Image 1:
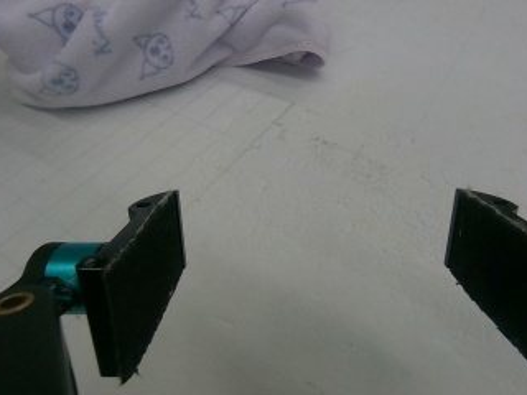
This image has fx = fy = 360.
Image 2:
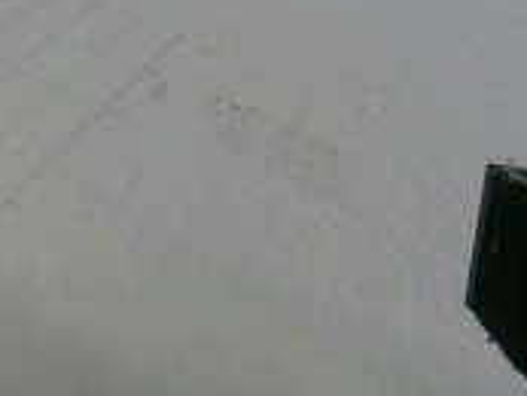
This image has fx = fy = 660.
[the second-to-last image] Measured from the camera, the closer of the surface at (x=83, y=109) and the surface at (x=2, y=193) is the surface at (x=2, y=193).
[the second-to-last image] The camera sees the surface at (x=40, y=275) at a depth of 0.074 metres.
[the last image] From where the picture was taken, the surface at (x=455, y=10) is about 0.270 metres away.
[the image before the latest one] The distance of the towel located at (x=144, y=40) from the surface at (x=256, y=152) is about 0.099 metres.
